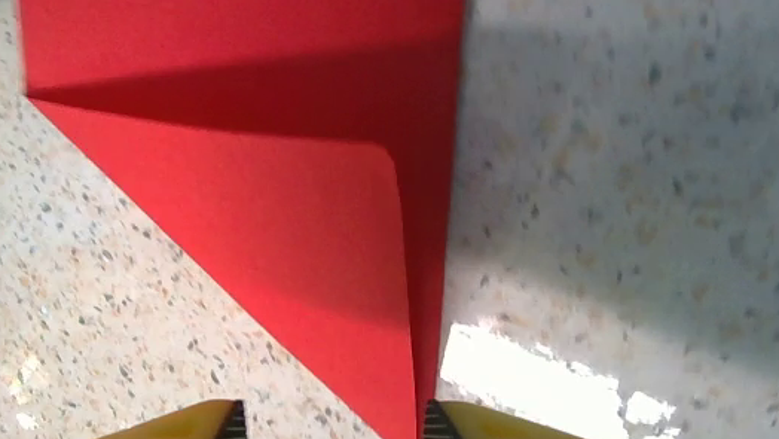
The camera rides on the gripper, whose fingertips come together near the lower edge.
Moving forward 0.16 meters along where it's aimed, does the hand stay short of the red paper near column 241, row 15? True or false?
false
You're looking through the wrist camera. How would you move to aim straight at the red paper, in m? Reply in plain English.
Slide 0.023 meters to the left and 0.053 meters up.
